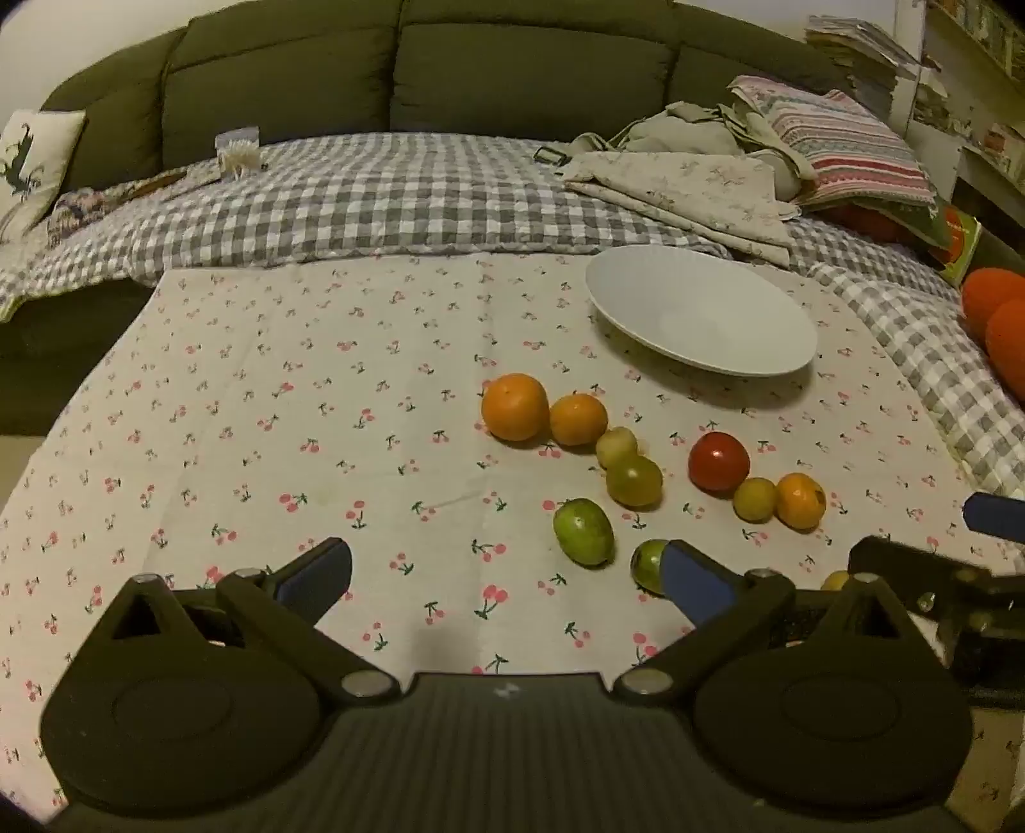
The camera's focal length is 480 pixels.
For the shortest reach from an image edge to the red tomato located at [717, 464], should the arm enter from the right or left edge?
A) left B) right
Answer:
B)
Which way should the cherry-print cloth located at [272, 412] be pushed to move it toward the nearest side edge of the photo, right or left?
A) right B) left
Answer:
B)
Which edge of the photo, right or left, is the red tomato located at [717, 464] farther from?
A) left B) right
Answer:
A)
